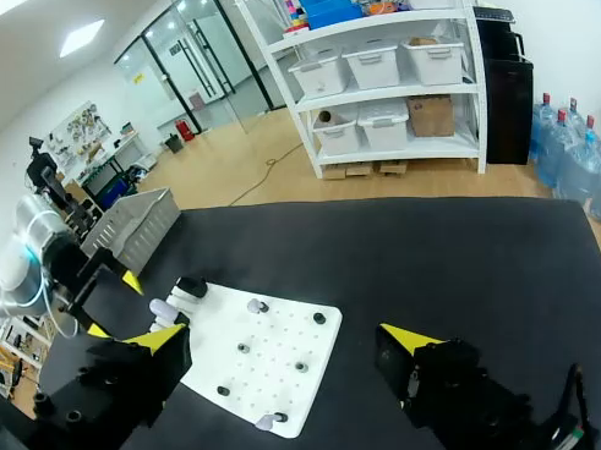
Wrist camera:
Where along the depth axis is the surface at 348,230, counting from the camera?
About 37.6 cm.

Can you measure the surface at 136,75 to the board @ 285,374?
About 540.0 cm.

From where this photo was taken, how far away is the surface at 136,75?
About 353.3 cm.

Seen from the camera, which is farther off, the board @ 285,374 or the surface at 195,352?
The surface at 195,352.

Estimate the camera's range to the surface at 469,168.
About 141.0 cm.

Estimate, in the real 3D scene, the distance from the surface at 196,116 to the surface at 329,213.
About 453.2 cm.

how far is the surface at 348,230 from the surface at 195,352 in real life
About 28.1 cm.

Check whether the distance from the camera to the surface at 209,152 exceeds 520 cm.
No.

